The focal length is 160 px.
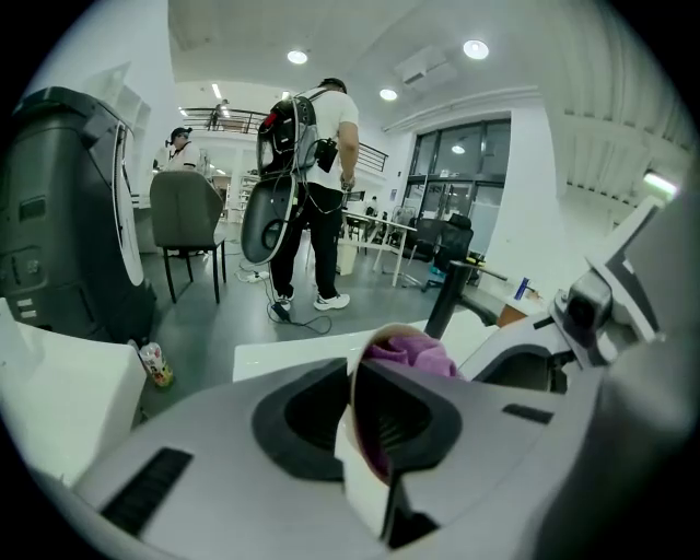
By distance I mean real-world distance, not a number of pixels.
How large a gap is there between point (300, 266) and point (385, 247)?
41.41 inches

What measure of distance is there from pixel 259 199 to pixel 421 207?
5119mm

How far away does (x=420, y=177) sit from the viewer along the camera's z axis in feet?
14.717

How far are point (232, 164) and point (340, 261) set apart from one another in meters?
4.269

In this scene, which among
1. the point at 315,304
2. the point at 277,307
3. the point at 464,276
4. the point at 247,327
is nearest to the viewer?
the point at 464,276

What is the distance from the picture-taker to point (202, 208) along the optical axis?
60.7 cm

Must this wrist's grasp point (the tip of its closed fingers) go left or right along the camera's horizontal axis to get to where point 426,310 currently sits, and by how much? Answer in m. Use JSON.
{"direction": "right", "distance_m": 0.751}

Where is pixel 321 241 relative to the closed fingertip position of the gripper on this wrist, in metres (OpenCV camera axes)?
(-0.181, -0.268, 0.829)

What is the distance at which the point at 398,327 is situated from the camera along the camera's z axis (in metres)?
0.124

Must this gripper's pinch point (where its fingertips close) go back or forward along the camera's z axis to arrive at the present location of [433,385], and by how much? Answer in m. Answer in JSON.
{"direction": "back", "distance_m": 0.050}

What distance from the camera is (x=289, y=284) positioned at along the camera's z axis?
41.56 inches

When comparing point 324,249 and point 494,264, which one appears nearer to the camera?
point 324,249

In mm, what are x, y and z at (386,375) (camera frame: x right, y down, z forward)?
(19, 51, 78)

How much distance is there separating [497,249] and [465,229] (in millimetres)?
1540

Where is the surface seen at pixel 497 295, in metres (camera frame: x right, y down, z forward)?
(2.898, 0.357, 2.634)

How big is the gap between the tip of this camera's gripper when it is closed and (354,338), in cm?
17.3

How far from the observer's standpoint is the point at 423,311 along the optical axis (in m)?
1.531

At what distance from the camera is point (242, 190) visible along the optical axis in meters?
3.618

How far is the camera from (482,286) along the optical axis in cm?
289.9

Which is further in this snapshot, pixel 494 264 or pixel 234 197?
pixel 234 197

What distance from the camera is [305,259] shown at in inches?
82.53

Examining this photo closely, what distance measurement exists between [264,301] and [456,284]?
1147 millimetres

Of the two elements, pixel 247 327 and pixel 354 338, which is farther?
pixel 247 327

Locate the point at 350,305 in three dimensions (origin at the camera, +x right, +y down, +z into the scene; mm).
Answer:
(-2, 224, 1312)

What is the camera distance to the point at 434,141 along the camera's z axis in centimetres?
394.6

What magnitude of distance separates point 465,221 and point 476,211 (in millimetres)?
2275

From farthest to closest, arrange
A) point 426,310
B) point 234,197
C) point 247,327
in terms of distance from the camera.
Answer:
point 234,197 → point 426,310 → point 247,327
